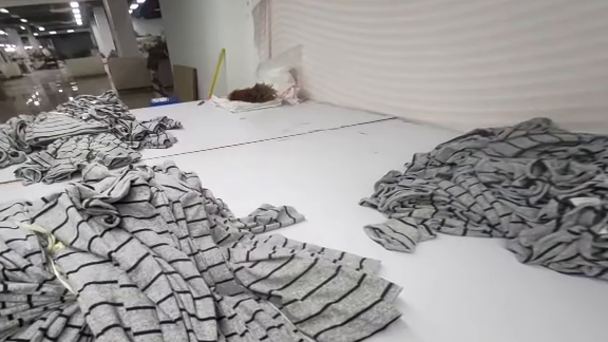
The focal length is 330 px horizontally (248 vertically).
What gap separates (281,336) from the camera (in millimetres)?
387

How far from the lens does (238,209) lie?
77.7 centimetres

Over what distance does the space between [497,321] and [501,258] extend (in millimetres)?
199

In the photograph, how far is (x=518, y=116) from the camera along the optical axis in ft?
4.265

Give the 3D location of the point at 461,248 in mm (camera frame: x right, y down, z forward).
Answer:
(282, 197, 695)

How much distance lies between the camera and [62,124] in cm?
115.9

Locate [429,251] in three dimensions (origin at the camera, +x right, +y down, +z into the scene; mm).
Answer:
(225, 202, 673)

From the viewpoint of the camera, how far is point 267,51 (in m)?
2.396

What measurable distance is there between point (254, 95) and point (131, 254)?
1.752 metres

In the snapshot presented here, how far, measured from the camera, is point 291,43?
7.259 feet

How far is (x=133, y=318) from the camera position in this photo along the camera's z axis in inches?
12.18

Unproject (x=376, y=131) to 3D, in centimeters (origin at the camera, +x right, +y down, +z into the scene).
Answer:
(26.4, -19.4, 153.3)

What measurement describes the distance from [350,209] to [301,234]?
0.192 metres

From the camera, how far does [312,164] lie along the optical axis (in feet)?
3.653

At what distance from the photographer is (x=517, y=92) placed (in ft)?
4.211

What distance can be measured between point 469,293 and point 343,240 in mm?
218
